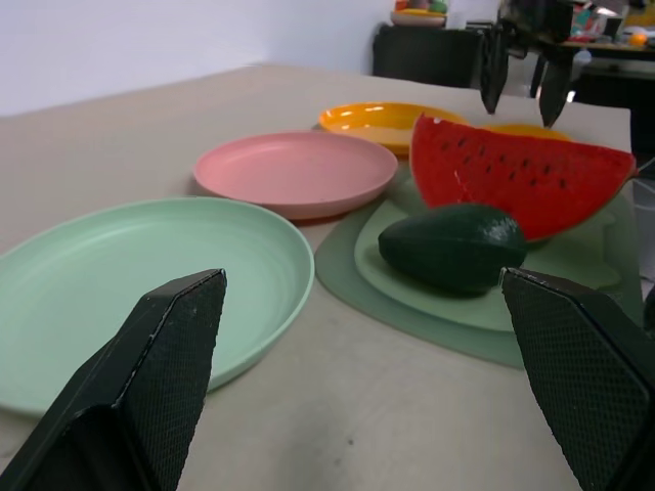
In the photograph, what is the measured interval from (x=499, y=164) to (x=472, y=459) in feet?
0.67

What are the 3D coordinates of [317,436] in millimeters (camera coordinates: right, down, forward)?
(-4, 81, 174)

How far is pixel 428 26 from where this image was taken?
1.25 m

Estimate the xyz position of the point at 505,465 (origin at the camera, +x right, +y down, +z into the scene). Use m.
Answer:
(0.073, 0.089, 0.164)

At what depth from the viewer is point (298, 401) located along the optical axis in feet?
0.62

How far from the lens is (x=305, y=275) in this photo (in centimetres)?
23.8

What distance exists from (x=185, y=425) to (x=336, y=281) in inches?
7.45

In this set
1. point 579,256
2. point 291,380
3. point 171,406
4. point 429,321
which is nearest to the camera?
point 171,406

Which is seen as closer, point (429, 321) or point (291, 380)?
point (291, 380)

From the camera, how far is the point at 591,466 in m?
0.07

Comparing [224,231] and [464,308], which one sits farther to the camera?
[224,231]

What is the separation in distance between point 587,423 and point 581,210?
232 mm

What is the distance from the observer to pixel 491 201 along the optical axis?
0.29 metres

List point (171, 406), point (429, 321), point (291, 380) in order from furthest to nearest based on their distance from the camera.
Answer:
point (429, 321)
point (291, 380)
point (171, 406)

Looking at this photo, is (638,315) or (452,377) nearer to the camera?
(452,377)

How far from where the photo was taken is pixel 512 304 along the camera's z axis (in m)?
0.09

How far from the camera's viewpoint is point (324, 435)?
17.5cm

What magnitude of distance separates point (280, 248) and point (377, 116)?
36.6cm

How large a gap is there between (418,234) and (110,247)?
216 mm

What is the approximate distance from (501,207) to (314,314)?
0.16 meters

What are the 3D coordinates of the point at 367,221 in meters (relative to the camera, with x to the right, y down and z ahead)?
(0.032, -0.023, 0.325)

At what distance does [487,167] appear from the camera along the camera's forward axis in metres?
0.29

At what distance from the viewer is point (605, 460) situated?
64 millimetres
